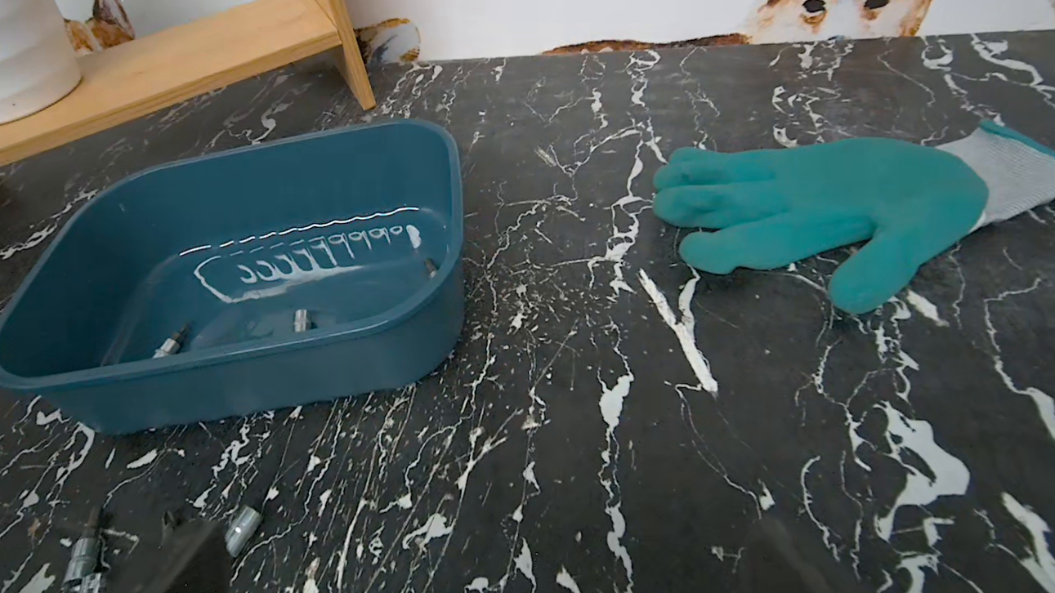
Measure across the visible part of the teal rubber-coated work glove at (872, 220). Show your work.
Actual size ≈ 19.1 cm
Edge pixels: (685, 238), (1034, 206)
Size in pixels = √((1034 - 685)² + (238 - 206)²) = 350 px
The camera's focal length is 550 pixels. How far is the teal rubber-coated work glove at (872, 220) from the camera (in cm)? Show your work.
Depth = focal length · actual size / size in pixels = 550 · 19.1 / 350 = 30.0 cm
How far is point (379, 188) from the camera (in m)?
0.390
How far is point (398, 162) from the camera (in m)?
0.378
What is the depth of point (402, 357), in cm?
27.0
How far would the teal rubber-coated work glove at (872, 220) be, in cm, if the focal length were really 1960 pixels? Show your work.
Depth = focal length · actual size / size in pixels = 1960 · 19.1 / 350 = 107.0 cm
